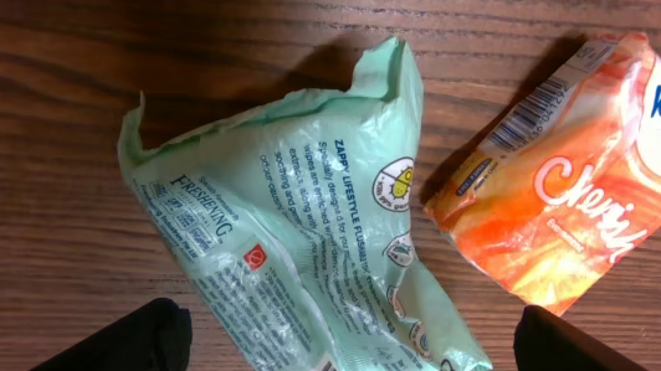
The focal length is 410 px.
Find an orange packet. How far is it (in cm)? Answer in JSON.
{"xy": [605, 150], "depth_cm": 10.3}
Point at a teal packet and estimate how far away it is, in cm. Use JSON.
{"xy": [275, 191], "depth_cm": 8.8}
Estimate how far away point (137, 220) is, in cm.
12.3
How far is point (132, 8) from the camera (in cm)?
10.1
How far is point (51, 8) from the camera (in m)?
0.10
